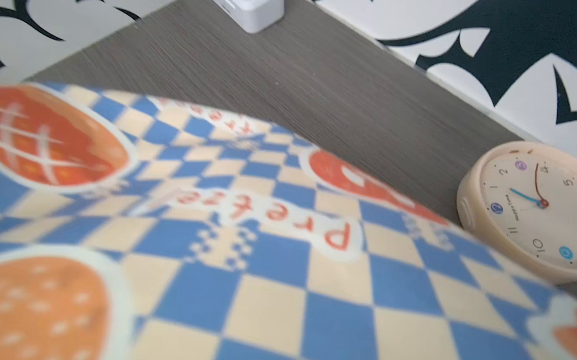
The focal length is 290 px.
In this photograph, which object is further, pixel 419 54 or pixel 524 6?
pixel 419 54

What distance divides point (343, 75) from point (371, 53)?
62 mm

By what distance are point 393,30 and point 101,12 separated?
1.642ft

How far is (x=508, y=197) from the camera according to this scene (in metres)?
0.294

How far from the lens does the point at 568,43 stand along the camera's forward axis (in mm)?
315

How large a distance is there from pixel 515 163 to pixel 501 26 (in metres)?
0.156

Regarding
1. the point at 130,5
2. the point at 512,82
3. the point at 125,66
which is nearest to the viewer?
the point at 512,82

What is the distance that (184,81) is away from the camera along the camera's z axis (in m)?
0.407

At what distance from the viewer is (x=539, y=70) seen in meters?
0.345

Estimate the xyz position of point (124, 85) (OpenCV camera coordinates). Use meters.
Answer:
(-0.238, -0.129, 0.406)

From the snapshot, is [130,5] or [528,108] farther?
[130,5]

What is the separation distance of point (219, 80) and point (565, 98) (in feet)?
1.357

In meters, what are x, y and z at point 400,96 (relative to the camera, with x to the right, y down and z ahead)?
(0.145, -0.103, 0.391)

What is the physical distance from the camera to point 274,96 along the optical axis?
1.287 ft

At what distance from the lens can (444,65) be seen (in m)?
0.419

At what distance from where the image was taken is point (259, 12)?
0.427 metres

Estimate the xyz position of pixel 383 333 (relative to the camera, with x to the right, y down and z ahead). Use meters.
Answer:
(0.020, 0.031, 0.066)

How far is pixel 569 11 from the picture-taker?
0.986 ft

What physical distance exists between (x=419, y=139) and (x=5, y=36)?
62.3 cm

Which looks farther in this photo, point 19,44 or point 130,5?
point 130,5

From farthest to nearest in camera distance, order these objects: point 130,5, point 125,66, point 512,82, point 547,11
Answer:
point 130,5, point 125,66, point 512,82, point 547,11

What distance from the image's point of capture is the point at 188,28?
463 millimetres

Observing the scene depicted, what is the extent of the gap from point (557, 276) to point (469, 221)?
70 millimetres
